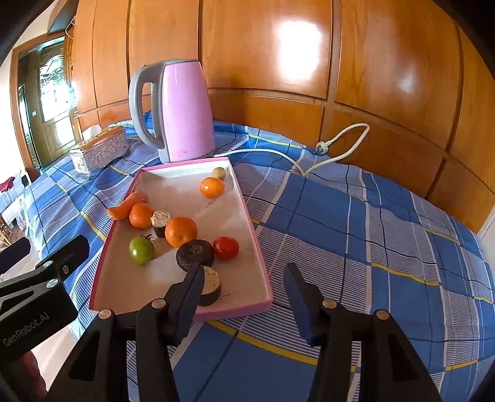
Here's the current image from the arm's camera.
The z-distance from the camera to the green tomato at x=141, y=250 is 19.3 cm.
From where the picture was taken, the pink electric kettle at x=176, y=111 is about 32.0 cm away.
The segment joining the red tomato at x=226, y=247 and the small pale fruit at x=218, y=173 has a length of 17.2 cm.
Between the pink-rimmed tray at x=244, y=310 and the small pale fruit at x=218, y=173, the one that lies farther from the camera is the small pale fruit.
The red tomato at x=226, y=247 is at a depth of 20.8 cm.
